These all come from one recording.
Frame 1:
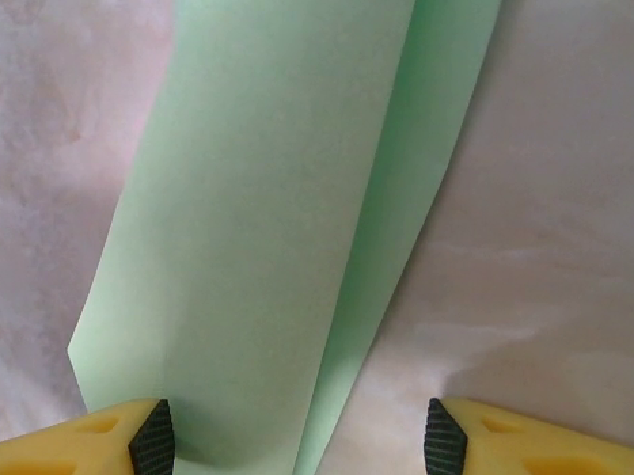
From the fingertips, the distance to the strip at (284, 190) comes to 4 centimetres.
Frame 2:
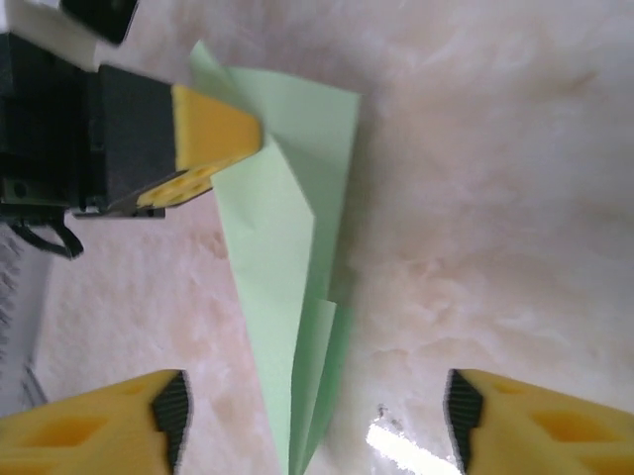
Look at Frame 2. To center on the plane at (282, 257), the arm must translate left.
